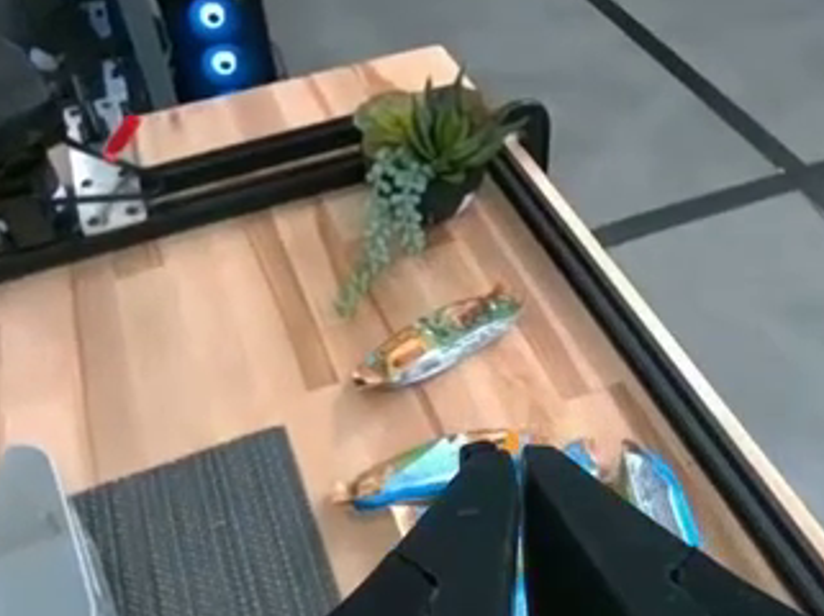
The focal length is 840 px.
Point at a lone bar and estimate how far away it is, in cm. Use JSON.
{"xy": [437, 340], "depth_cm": 56.6}
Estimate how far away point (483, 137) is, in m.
0.613
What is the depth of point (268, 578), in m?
0.475
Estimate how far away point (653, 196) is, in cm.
198.4
